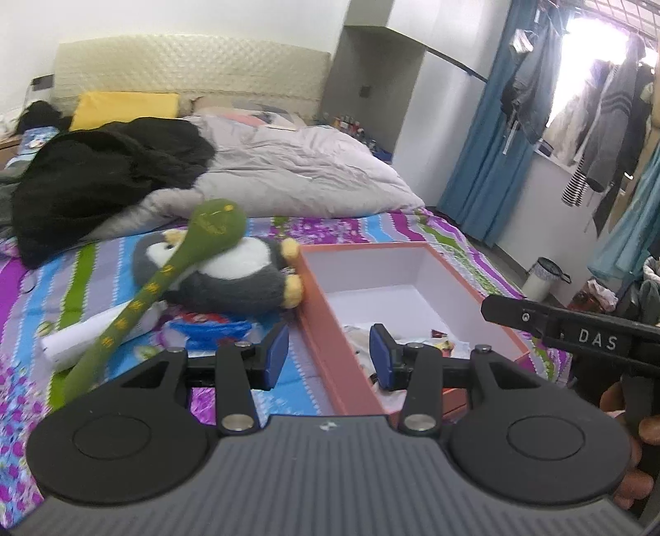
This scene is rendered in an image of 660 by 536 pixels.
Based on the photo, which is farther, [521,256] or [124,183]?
[521,256]

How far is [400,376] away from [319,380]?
1.287ft

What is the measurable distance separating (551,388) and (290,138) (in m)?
1.283

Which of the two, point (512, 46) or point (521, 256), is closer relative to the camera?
point (512, 46)

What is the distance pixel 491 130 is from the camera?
206.1cm

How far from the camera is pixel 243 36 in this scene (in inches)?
59.20

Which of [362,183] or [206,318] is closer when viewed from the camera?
[206,318]

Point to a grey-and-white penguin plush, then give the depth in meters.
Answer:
(231, 276), 0.481 meters

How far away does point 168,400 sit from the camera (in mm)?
62

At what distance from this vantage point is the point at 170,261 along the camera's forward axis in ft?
1.466

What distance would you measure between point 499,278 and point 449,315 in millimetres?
380

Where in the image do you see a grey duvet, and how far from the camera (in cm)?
[289,173], 86.5 cm

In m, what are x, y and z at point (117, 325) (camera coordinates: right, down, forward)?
(-0.308, 0.097, 0.365)

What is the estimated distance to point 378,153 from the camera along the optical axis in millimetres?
1985

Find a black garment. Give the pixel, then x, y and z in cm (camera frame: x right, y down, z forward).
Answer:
(103,177), at (-47.9, -17.2, 51.0)

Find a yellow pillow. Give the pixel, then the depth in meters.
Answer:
[124,107], 1.257 meters

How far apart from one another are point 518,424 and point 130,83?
204.0cm

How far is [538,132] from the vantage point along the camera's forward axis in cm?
117.3

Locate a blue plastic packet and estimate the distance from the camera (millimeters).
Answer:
[215, 330], 429 millimeters

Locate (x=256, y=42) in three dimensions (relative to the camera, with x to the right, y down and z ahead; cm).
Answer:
(-45.2, -134.9, 153.7)

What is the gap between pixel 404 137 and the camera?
1.971 metres

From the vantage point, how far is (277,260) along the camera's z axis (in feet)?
1.840

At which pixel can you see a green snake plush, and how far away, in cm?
(165, 280), 42.9 cm
